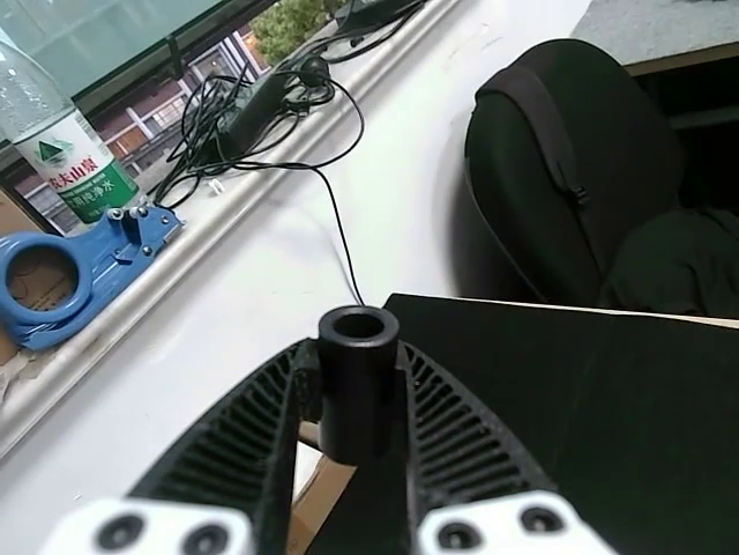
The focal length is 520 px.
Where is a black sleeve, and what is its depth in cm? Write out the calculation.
Location: (359, 399)
Edges: (359, 305), (359, 464)
Span in the image = 464 - 305 = 159 px
Actual span ≈ 4.1 cm
Depth = focal length · actual span / span in the image = 520 · 4.1 / 159 = 13.4 cm
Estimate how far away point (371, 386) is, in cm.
12.4
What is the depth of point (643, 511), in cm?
39.6
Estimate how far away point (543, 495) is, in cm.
8.0
